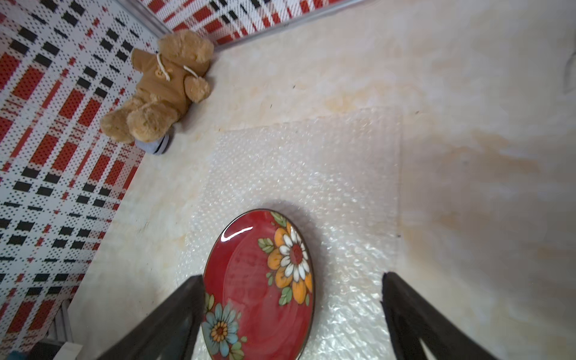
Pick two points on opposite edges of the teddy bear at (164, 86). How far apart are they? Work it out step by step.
Real size ≈ 28.0 cm
Opposite edges: (139, 141), (190, 30)
Size in pixels = √((190 - 139)² + (141 - 30)²) = 122 px
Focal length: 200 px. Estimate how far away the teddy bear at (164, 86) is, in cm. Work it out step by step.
Distance = focal length · real size / size in pixels = 200 · 28.0 / 122 = 45.9 cm
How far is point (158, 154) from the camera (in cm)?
50.6
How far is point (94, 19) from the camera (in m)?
0.508
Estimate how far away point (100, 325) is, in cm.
39.5
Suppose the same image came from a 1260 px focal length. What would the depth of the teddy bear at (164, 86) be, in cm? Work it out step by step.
Distance = focal length · real size / size in pixels = 1260 · 28.0 / 122 = 289.2 cm
